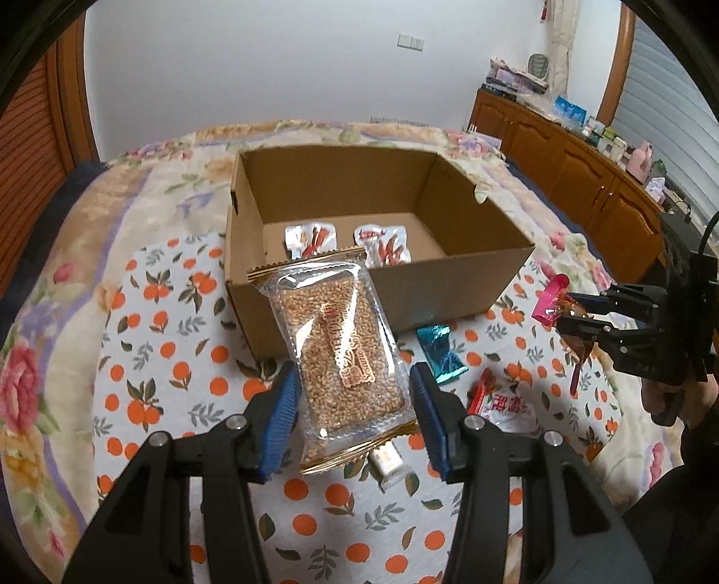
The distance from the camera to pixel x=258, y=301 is 191 millimetres.
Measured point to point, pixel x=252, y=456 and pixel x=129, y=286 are 362 millimetres apart.
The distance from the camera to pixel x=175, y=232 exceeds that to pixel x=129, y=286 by 120 millimetres.
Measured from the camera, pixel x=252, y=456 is 64 millimetres away.
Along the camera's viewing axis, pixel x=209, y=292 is 312 millimetres out.
